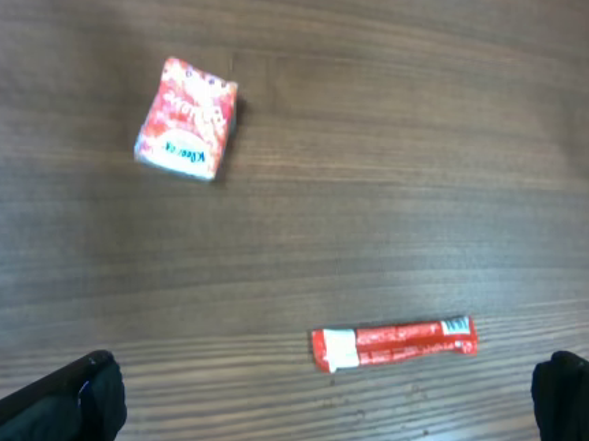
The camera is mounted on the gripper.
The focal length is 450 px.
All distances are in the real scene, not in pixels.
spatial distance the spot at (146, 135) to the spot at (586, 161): 18.0 inches.
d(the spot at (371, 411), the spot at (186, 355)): 6.1 inches.
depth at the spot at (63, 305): 11.9 inches.
